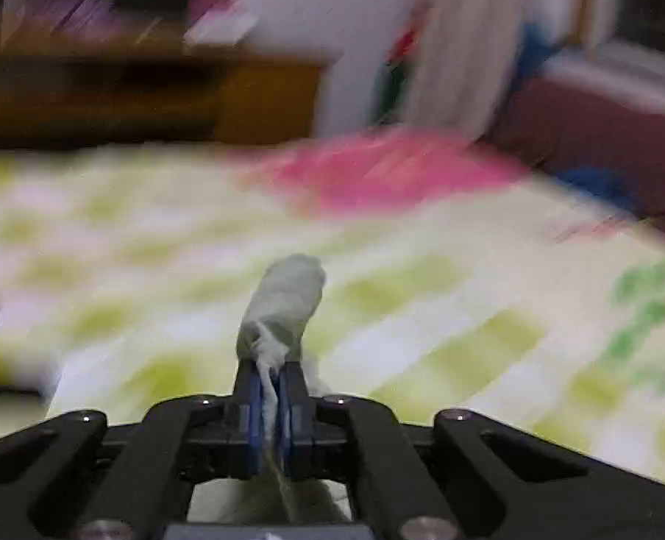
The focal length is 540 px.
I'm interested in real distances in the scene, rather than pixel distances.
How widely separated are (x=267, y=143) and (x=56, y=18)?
651 mm

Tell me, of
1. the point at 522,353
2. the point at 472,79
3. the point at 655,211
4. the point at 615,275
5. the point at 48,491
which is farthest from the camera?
the point at 472,79

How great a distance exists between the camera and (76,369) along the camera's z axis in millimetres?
340

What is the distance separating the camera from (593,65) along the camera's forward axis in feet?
6.502

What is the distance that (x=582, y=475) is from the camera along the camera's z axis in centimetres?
6.9

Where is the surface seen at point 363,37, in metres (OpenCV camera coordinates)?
(0.152, -0.989, 2.199)

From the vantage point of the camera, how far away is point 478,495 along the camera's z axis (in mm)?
71

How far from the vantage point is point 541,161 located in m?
2.006

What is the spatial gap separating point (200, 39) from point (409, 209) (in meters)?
0.732

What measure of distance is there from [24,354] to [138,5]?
1.275 meters

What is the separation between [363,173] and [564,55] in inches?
63.78

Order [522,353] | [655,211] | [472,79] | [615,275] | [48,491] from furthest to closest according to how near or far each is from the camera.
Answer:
[472,79]
[655,211]
[615,275]
[522,353]
[48,491]

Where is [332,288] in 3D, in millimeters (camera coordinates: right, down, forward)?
(0, 17, 501)

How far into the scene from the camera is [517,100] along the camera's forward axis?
2089 millimetres

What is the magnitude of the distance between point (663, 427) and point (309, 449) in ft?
1.618

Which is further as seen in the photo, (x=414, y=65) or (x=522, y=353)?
(x=414, y=65)

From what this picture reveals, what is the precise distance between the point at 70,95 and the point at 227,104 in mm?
398

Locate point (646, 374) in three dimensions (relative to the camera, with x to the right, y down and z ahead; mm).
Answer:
(347, 117, 524)

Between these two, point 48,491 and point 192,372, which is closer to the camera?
point 48,491

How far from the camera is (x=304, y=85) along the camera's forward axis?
4.744ft

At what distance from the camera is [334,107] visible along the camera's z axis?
2278mm

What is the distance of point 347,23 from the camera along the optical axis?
2.099 meters

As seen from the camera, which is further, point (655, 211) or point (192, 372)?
point (655, 211)
